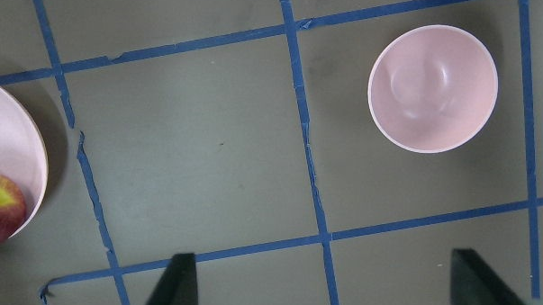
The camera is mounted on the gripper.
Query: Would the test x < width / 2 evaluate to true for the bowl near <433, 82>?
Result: no
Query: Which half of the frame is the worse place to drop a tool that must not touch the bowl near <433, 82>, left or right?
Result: right
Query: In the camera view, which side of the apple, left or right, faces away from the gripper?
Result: left
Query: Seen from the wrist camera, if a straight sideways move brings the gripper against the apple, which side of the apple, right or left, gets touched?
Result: right
